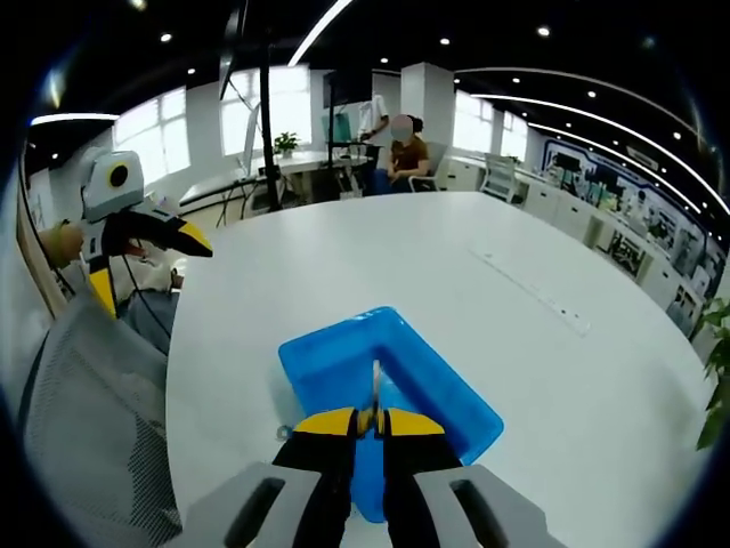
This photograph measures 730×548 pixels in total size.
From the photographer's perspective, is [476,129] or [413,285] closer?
[413,285]

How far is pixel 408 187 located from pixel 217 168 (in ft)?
10.38

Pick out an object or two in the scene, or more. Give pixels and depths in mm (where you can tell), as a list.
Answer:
- tweezers [375,387]
- container [428,381]: 211 mm

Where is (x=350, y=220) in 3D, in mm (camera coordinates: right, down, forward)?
(-44, -180, 588)

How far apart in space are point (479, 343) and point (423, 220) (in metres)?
0.41

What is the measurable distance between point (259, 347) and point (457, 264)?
0.36 meters

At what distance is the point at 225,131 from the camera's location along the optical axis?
2659mm

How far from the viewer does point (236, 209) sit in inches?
114.05

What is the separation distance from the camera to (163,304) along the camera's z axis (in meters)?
0.56

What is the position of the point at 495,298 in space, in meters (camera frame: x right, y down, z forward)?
(0.204, 0.010, 0.349)

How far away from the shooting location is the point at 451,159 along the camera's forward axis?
2.83 meters

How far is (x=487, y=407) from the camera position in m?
0.15

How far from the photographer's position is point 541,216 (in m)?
1.95

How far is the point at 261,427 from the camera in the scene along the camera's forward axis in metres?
0.18

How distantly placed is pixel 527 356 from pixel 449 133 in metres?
4.64

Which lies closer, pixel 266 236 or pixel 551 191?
pixel 266 236

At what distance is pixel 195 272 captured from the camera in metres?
0.40

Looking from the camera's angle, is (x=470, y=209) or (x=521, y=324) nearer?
(x=521, y=324)
